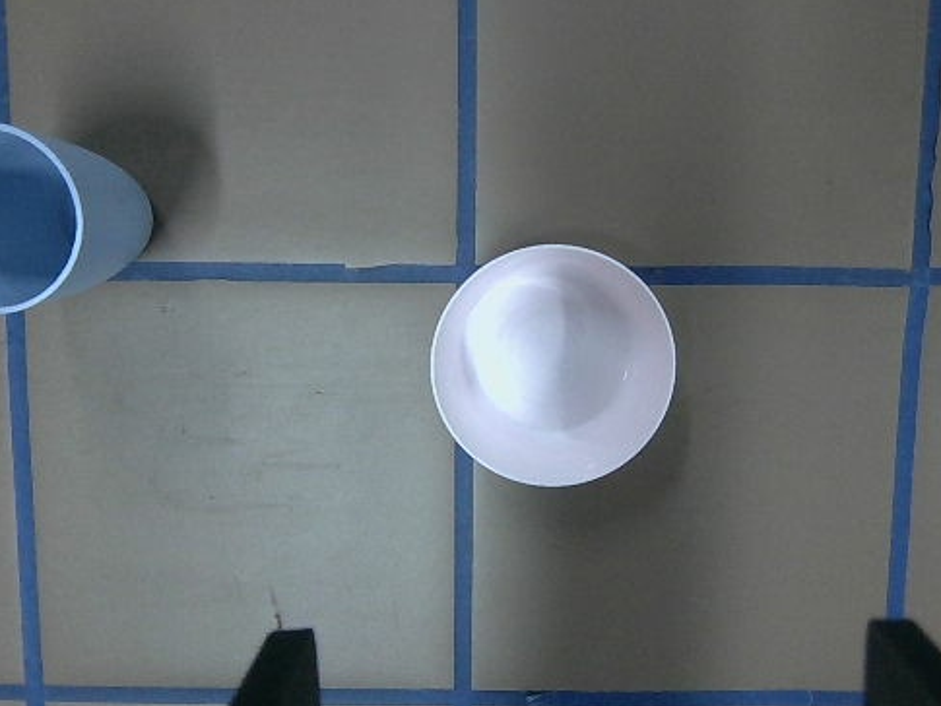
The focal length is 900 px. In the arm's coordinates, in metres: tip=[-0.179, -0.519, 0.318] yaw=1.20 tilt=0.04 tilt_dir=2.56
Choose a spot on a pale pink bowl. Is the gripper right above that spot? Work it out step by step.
Pale pink bowl: pixel (555, 365)
Where the gripper would land: (539, 385)
Gap right in the picture ≈ 0.009 m
Gap up in the picture ≈ 0.010 m
Picture right, in the arm's axes = (cos(yaw), sin(yaw)) = (cos(1.20), sin(1.20)) = (0.362, 0.932)
Picture up, in the arm's axes = (-sin(yaw), cos(yaw)) = (-0.932, 0.362)
Move = gap right × picture right + gap up × picture up = 0.009 × (0.362, 0.932) + 0.010 × (-0.932, 0.362) = (-0.006, 0.012) m
New position = tip + move = (-0.179, -0.519) + (-0.006, 0.012) = (-0.185, -0.507) m
Length of the move = √((-0.006)² + 0.012²) = 0.013 m
Lined up (within 0.02 m)? 0.013 < 0.02, so yes
